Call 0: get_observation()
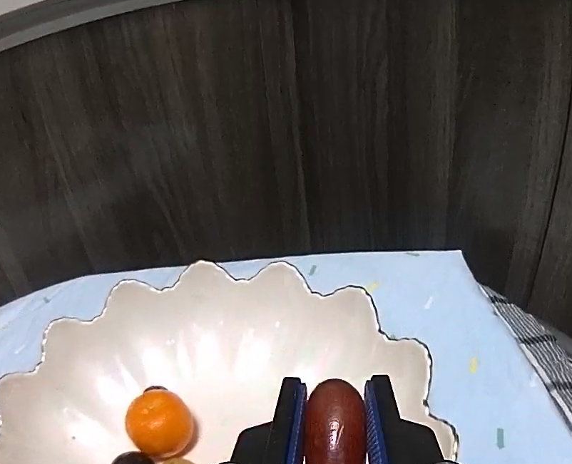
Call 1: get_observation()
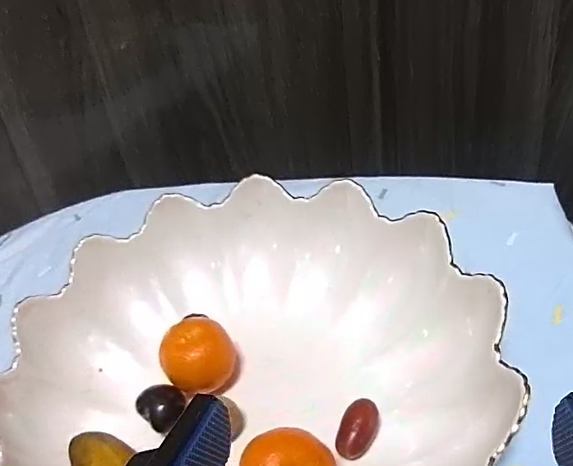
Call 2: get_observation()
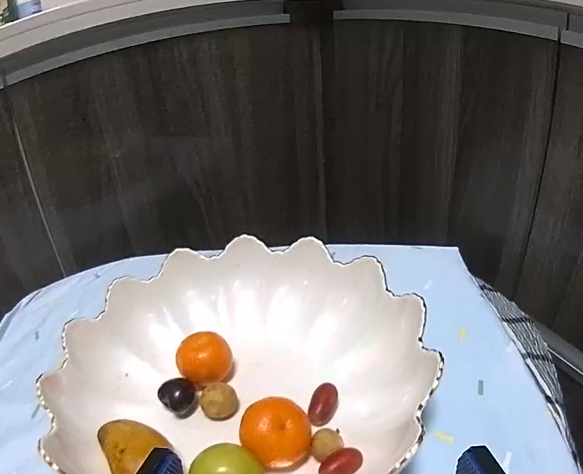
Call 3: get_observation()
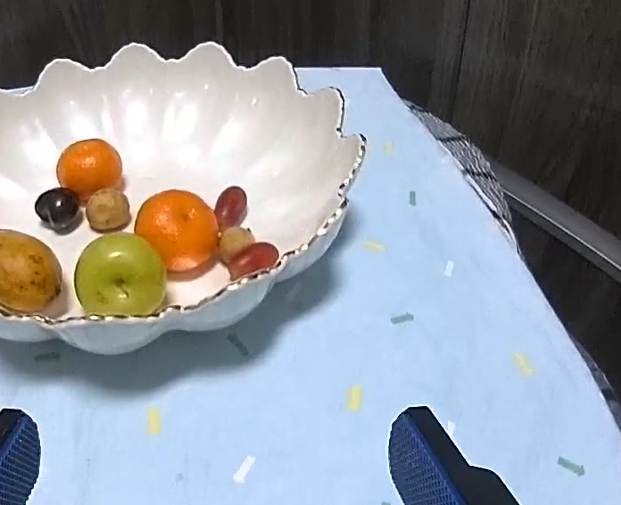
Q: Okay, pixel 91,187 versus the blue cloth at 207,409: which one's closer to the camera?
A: The blue cloth at 207,409.
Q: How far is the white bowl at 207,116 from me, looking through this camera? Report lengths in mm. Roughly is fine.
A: 398 mm.
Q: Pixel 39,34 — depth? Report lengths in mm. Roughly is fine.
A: 553 mm.
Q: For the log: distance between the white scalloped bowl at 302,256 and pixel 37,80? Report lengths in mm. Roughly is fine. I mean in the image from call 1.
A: 338 mm.
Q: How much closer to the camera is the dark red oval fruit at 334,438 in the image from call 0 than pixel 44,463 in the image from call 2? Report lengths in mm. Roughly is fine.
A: 164 mm.
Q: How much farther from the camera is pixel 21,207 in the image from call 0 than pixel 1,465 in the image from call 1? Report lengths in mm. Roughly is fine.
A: 235 mm.
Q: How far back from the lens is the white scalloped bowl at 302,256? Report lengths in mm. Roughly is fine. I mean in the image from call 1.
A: 325 mm.
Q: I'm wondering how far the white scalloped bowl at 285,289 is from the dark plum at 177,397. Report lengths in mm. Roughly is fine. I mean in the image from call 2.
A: 137 mm.
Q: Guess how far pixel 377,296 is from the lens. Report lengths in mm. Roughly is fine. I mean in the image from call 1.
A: 297 mm.
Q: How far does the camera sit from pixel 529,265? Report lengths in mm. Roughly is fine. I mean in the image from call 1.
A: 320 mm.
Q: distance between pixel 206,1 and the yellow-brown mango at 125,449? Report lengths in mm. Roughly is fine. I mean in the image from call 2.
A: 516 mm.
